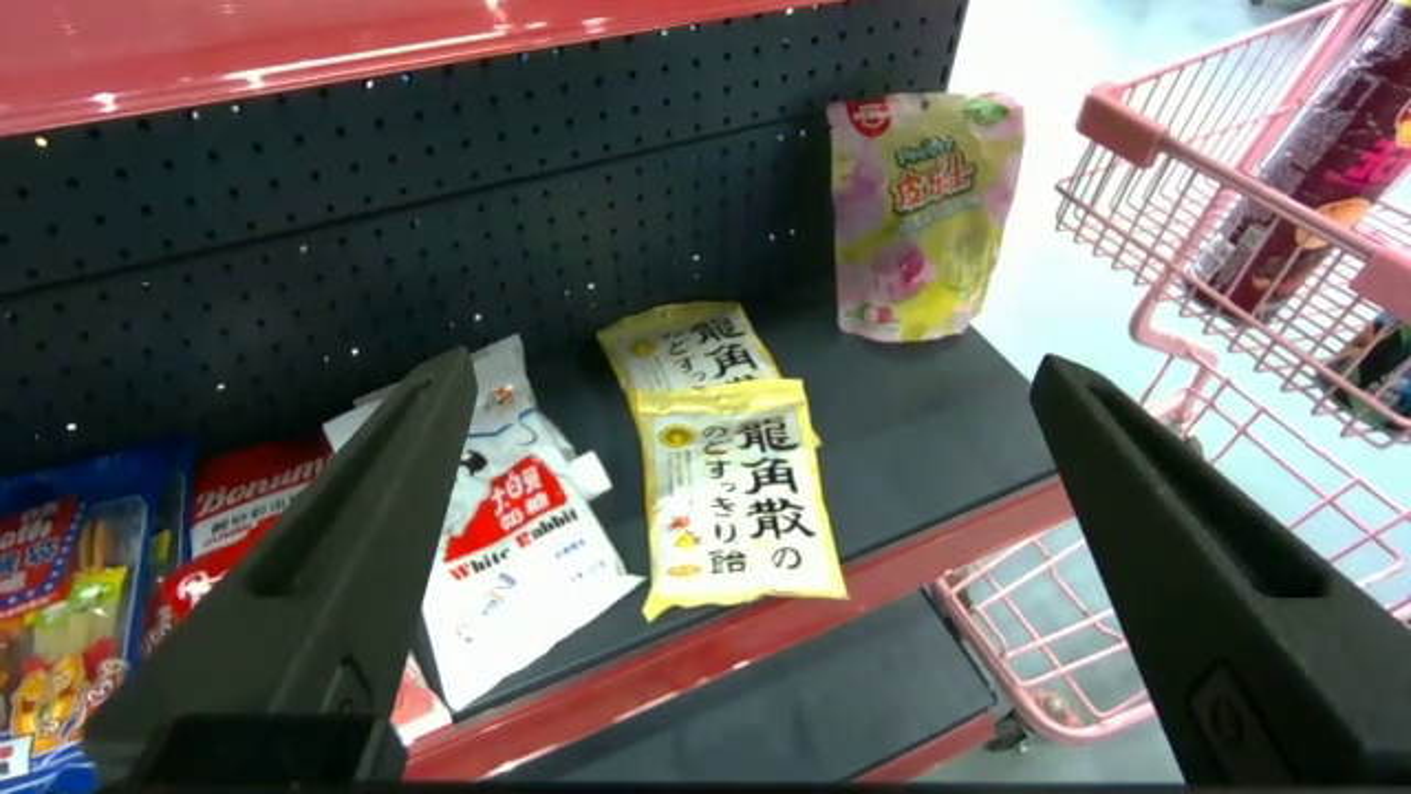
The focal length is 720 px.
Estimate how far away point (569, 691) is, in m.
0.451
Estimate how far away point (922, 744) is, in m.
0.809
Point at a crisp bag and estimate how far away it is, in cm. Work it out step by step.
Pixel: (929, 146)
Edge pixels: (924, 93), (937, 335)
Size in the image = sqrt((937 - 924)^2 + (335 - 93)^2) = 242 px
Physical size ≈ 20.2 cm
Depth = focal length * physical size / size in the image = 720 * 20.2 / 242 = 60.1 cm
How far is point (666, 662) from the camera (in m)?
0.472
